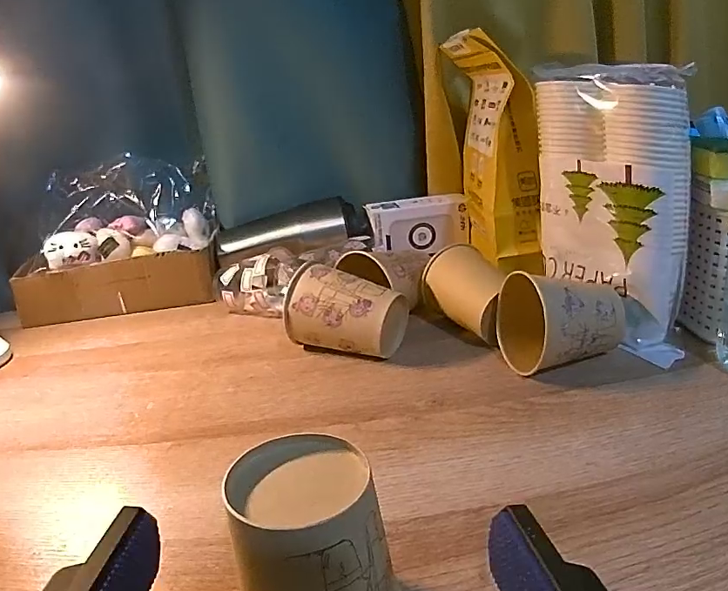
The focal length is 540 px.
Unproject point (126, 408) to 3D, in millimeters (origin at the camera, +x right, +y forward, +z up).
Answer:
(-187, 389, -86)

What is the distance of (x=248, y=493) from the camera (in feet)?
0.586

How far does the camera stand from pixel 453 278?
44.9 centimetres

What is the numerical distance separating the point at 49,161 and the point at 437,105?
0.483m

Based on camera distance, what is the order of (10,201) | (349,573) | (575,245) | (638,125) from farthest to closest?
(10,201) → (575,245) → (638,125) → (349,573)

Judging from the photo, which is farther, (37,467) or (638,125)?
(638,125)

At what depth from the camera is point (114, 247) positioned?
0.567 m

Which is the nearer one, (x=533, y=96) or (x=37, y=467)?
(x=37, y=467)

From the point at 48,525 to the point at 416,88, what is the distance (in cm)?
58.4

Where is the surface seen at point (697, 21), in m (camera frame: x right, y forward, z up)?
(0.442, 0.548, 0.381)

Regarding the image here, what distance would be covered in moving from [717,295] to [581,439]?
0.644ft

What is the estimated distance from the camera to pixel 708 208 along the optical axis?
0.368 metres

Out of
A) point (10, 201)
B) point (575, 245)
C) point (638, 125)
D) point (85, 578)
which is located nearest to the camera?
point (85, 578)

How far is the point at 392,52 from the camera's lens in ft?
1.955

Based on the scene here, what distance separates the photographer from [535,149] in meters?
0.483

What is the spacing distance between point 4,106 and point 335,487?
0.661 meters

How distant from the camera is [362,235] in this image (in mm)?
611

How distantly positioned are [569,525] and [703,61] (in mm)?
654

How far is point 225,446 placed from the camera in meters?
0.337

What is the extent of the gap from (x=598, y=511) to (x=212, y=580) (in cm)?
20.4

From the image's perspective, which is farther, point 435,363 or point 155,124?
point 155,124

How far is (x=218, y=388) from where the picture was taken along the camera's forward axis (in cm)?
40.9

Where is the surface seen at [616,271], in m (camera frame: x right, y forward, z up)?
(0.201, 0.397, 0.024)
